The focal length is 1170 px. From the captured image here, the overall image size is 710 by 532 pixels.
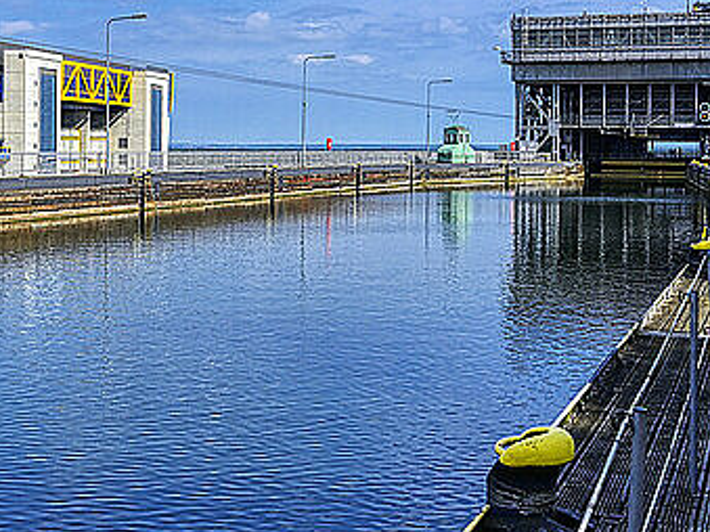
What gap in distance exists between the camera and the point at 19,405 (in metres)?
17.1

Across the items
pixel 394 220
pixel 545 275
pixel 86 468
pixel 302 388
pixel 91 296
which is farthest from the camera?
pixel 394 220

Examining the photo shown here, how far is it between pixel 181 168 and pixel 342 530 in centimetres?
6442

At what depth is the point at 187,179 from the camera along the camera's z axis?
65.9 meters

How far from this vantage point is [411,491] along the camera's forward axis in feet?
43.6

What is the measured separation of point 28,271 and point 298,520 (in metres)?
23.0

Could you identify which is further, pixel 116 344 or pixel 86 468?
pixel 116 344

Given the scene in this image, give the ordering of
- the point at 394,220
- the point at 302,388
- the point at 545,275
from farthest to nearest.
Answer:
the point at 394,220 > the point at 545,275 > the point at 302,388

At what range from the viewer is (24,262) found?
116 feet

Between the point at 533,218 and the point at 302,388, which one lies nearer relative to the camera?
the point at 302,388

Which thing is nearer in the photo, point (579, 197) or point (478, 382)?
point (478, 382)

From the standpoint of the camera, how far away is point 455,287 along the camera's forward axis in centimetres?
3199

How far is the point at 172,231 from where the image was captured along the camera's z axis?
48630 millimetres

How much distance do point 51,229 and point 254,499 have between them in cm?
3662

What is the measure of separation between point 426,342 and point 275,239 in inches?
915

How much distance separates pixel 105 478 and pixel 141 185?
1798 inches

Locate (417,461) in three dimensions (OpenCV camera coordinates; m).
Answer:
(0.76, 2.39, 14.48)

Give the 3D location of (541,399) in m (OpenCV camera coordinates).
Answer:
(2.80, 2.00, 17.97)

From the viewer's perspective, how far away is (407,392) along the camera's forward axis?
1837cm

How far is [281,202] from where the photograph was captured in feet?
234

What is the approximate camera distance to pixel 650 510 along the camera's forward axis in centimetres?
1013

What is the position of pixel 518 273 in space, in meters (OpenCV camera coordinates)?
(4.90, 0.21, 35.62)

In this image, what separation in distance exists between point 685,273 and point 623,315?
5.10 metres
